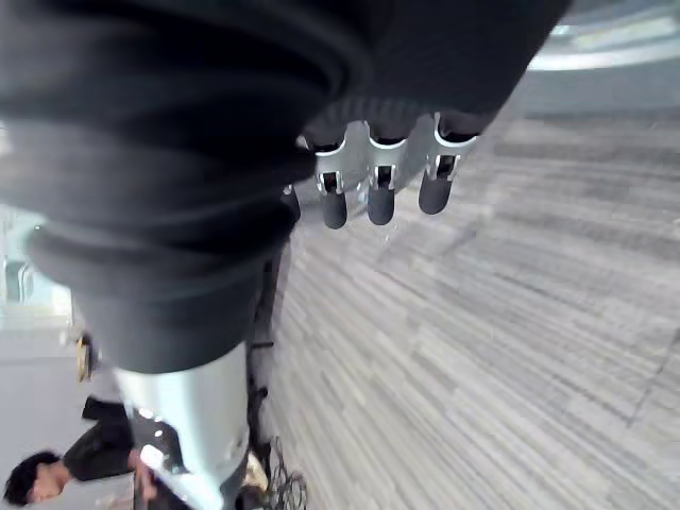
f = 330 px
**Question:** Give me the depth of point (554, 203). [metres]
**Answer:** 0.574m.

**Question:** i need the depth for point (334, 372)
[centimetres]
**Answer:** 120.4cm.

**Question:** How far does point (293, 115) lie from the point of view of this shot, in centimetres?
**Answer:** 6.3cm.

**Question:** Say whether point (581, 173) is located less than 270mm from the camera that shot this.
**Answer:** No.

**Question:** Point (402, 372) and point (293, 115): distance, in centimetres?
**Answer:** 90.6cm.

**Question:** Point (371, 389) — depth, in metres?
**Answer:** 1.008m.

